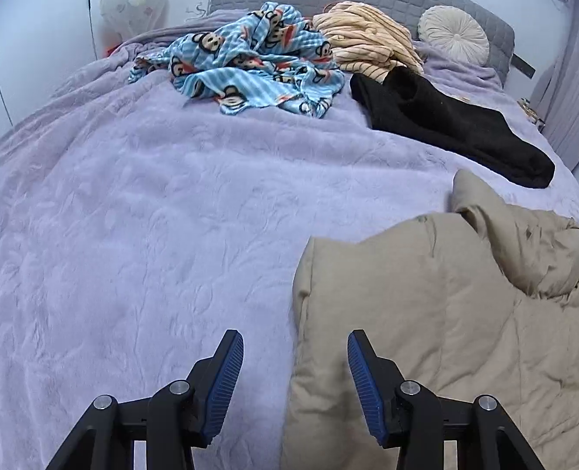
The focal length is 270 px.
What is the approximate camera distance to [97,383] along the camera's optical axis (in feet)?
0.439

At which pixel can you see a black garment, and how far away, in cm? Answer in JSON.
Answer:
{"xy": [453, 122], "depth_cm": 38.9}

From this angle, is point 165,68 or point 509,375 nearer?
point 509,375

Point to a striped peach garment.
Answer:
(370, 39)

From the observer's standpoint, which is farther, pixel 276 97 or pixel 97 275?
pixel 276 97

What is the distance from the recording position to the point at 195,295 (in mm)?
191

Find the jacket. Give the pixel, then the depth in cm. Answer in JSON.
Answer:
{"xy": [444, 317], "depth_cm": 15.5}

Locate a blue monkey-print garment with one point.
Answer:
(248, 70)

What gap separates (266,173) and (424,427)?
10.53 inches

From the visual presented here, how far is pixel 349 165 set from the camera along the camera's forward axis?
12.51 inches

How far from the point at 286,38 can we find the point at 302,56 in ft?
0.215

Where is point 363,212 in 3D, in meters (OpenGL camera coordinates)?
(0.077, 0.024, -0.270)

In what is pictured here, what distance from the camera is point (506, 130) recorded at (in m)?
0.472

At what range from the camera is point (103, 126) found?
1.174 feet

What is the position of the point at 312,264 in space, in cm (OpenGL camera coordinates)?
(1.6, -2.0, -18.2)

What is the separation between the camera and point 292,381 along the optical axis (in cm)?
13.5

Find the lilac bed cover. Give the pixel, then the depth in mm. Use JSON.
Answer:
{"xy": [139, 230], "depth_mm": 223}

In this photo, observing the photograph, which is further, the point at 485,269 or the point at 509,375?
the point at 485,269

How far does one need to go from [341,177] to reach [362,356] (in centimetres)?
24.2

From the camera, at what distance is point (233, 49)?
40.4 cm

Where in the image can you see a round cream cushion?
(453,35)

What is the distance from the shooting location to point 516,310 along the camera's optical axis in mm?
169

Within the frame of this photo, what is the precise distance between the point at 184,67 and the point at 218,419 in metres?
0.558
